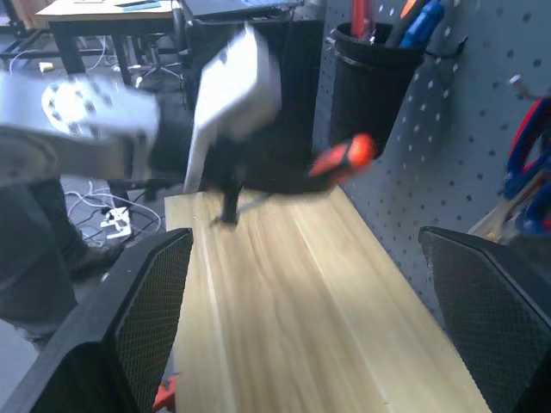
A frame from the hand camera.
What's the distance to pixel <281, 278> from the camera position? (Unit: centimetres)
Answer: approximately 42.0 centimetres
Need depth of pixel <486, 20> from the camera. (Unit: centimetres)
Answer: approximately 25.8 centimetres
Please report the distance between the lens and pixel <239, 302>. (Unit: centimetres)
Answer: approximately 39.0 centimetres
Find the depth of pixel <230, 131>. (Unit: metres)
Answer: approximately 0.199 metres
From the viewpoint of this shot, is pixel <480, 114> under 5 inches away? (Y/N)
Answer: N
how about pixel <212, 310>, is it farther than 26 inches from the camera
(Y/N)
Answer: N
